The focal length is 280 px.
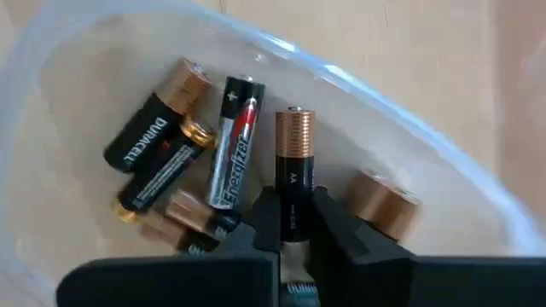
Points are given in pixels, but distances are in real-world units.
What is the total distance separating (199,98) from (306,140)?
43 mm

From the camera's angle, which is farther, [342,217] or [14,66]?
[14,66]

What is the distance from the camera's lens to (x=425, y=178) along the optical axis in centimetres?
11.4

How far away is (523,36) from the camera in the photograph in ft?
0.330

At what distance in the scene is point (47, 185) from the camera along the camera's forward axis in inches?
4.67

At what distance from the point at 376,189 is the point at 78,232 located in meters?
0.130

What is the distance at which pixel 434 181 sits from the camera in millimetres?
114

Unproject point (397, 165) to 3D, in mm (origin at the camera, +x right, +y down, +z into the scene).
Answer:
(51, 5, 113)

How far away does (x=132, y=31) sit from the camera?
0.339 feet

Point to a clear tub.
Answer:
[409, 128]

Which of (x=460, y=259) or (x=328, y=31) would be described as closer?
(x=460, y=259)

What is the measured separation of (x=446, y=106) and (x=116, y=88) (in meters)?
0.130

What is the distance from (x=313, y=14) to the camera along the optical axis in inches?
3.97

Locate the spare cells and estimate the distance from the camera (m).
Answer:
[183, 161], 0.105 m

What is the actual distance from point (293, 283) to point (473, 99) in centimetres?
9.8

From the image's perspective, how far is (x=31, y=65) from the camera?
0.107 metres

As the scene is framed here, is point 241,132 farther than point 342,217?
Yes

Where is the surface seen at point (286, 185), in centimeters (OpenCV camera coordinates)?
(0.4, 1.1, 9.4)

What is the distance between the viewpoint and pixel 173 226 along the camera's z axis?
0.110 m

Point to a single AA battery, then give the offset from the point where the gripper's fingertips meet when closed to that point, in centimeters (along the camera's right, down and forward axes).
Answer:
[294, 175], offset (-0.3, -1.1, -1.6)
